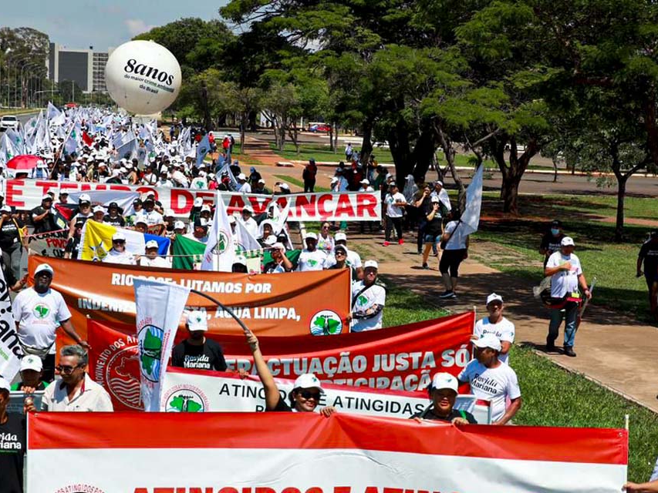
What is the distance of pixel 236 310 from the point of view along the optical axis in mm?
11310

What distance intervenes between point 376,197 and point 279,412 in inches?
622

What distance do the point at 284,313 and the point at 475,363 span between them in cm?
388

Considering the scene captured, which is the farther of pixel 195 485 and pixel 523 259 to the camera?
pixel 523 259

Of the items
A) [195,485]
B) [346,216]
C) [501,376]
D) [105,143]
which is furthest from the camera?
[105,143]

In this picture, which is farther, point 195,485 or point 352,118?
point 352,118

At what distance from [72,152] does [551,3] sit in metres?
18.7

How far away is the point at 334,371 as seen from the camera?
30.7 feet

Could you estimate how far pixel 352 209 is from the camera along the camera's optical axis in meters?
21.3

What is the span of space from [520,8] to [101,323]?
34.1ft

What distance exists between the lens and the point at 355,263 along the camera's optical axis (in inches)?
500

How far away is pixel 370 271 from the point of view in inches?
429

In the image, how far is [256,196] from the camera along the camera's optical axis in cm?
1925

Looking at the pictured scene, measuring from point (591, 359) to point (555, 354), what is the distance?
48cm

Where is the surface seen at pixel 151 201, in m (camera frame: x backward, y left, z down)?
(-16.92, 2.94, -0.75)

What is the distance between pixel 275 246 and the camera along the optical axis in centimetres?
1365

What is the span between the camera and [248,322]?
11342 mm

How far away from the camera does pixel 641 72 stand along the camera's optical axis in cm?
1626

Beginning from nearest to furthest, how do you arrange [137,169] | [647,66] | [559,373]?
[559,373] < [647,66] < [137,169]

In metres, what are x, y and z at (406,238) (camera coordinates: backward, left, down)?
(-27.85, -2.10, -0.22)

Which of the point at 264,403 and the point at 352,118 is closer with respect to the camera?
the point at 264,403

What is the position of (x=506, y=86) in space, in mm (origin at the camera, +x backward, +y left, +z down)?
(-27068, -4680, -4222)

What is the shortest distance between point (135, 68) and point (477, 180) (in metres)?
16.9
